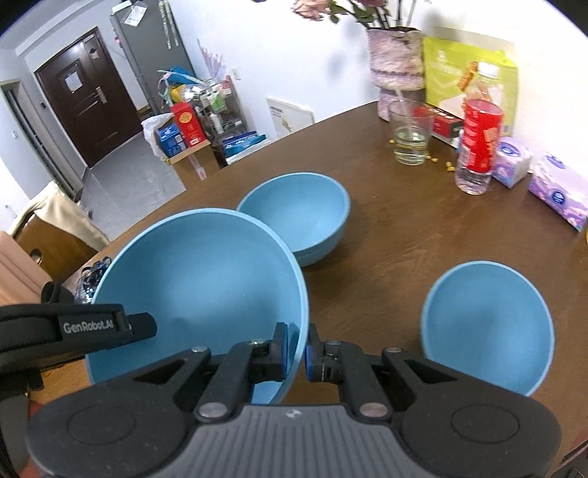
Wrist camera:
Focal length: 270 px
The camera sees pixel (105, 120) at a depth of 316.5 centimeters.
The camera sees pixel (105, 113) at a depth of 308.5 centimeters.
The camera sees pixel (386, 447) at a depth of 4.2 centimeters.
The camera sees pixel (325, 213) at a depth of 39.6 centimeters.
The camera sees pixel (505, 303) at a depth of 23.5 centimeters.
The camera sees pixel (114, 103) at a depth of 308.5 centimeters.
